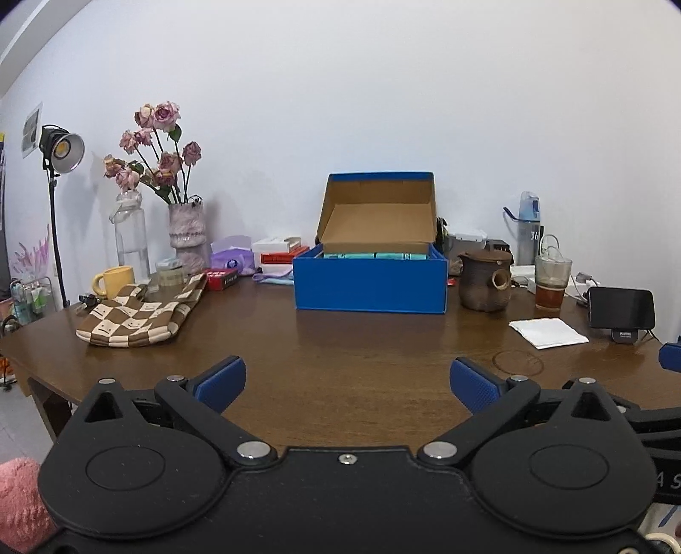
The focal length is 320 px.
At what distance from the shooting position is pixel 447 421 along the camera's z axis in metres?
0.279

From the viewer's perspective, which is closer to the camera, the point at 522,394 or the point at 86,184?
the point at 522,394

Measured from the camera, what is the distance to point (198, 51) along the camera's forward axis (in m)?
0.859

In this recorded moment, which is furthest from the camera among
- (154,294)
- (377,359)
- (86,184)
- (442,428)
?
(86,184)

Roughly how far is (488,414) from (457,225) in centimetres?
87.1

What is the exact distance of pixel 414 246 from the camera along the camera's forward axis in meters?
0.734

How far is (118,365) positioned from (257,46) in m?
1.033

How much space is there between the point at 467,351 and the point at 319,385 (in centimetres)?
21.4

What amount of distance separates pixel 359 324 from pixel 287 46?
91.1 cm

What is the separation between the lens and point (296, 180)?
0.928m

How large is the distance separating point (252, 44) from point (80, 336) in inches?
40.01

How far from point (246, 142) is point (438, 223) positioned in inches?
25.76

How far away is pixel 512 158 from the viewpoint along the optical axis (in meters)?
0.781

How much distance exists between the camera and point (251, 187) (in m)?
0.958

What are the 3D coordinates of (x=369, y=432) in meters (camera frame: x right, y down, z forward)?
(0.019, 0.141, 0.274)

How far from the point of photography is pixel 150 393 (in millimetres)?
81

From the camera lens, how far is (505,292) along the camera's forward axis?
0.536 metres

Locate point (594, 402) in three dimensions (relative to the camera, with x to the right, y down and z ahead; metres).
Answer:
(0.076, 0.038, 0.071)

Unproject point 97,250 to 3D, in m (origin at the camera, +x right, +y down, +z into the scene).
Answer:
(-1.192, -0.148, 1.148)

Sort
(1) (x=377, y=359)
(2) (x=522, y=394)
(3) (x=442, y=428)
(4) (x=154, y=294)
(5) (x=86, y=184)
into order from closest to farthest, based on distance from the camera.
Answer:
(2) (x=522, y=394) → (3) (x=442, y=428) → (1) (x=377, y=359) → (4) (x=154, y=294) → (5) (x=86, y=184)

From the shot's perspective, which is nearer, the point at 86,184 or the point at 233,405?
the point at 233,405

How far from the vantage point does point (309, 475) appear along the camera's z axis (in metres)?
0.053
